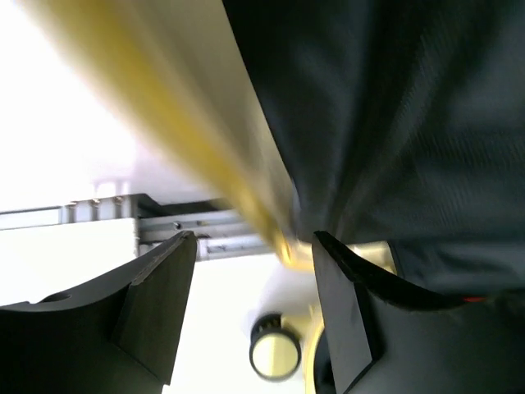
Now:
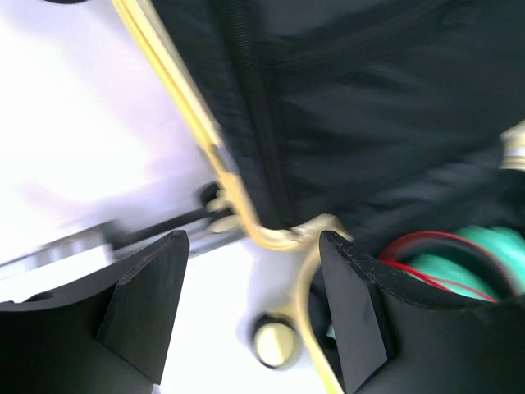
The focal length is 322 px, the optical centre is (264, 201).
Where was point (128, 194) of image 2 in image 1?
[166, 176]
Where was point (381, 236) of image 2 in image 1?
hidden
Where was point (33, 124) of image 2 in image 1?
[60, 106]
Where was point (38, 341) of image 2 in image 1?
on the gripper
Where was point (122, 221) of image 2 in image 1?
[157, 194]
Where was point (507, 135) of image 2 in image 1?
out of view
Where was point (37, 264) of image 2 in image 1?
[65, 219]
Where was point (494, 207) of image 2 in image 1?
out of view
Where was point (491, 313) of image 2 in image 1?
on the gripper
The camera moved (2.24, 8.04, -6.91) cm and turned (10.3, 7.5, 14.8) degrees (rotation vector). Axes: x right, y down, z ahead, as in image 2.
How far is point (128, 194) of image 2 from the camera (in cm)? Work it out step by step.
Match in image 1: (166, 176)
Lens distortion: small
Corrected for the turn = (166, 176) rotated by (-10.3, -7.5, -14.8) degrees = (121, 267)
Disparity in y = 267 - 194 = 73 px
Pixels from centre = 267 - 201 = 66 px
Depth = (focal length * move down - pixels from centre * move ahead) / disparity = (322 * 8.04 - 66 * (-6.91)) / 73 = (2588.88 - (-456.06)) / 73 = 3044.94 / 73 = 41.7 cm
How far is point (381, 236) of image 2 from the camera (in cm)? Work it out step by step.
Match in image 1: hidden, so can't triangulate
Depth by eye ~ 37.9 cm
